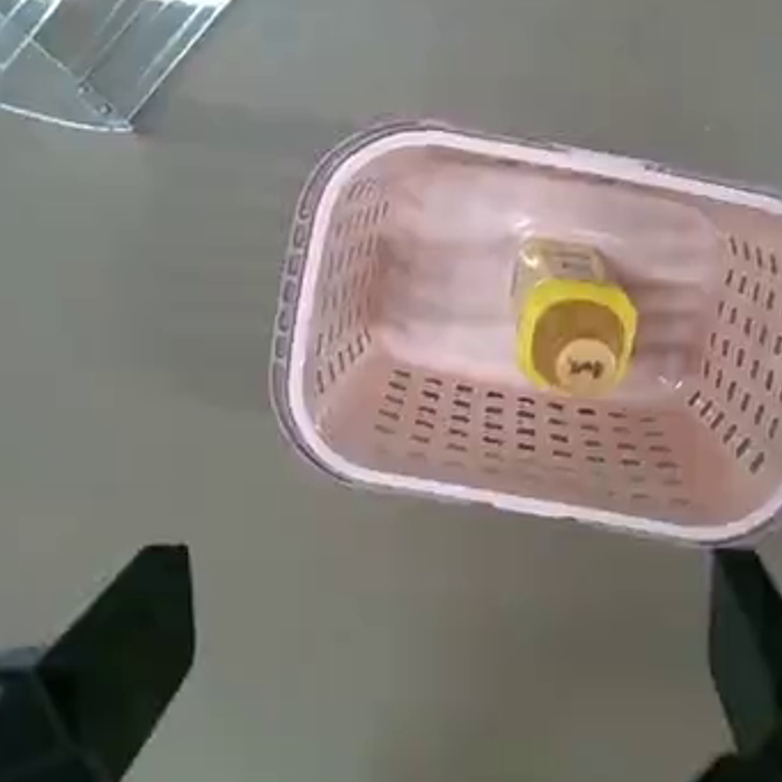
Were the yellow drink exchanged with an item placed at the very middle of the picture, in which direction, right or left, would the item be carried? -> Right.
Once the photo is flipped top to bottom, which side of the frame holds the yellow drink, left or right? -> Right.
